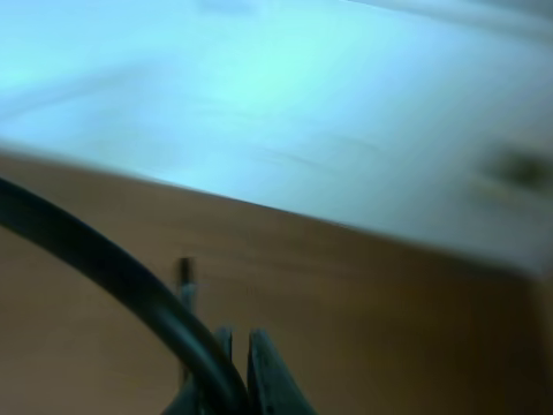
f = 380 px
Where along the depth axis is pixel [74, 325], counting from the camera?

49 cm.

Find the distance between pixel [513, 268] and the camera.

69 cm.

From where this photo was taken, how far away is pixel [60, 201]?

59 cm.

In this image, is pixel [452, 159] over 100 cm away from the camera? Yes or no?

No.

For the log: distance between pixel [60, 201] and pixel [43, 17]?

28 cm.

